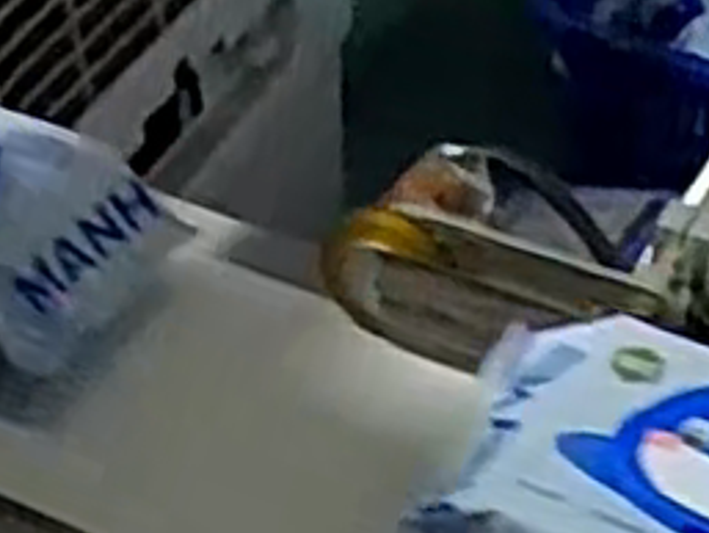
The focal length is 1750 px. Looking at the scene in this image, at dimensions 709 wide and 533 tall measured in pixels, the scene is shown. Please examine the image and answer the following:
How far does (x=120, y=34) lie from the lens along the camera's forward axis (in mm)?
1351

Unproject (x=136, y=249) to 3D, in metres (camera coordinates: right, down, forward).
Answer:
(-0.091, -0.007, 0.727)

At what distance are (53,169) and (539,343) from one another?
0.212 m

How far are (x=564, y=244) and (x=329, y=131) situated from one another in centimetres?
94.5

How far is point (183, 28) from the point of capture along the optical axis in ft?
4.693

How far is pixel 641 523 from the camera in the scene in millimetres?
567

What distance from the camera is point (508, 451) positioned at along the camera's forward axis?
609mm

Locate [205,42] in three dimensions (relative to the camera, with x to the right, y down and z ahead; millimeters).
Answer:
(-123, -184, 1458)

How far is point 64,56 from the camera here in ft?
4.232

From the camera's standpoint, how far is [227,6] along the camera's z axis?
4.855 feet

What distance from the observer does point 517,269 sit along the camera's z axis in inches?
28.31

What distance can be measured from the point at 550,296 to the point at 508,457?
0.127 meters

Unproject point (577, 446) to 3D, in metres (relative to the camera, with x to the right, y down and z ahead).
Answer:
(0.075, 0.060, 0.584)

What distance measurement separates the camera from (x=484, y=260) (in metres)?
0.718

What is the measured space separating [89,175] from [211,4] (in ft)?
2.465

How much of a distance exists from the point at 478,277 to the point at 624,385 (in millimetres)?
125

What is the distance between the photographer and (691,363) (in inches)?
24.44
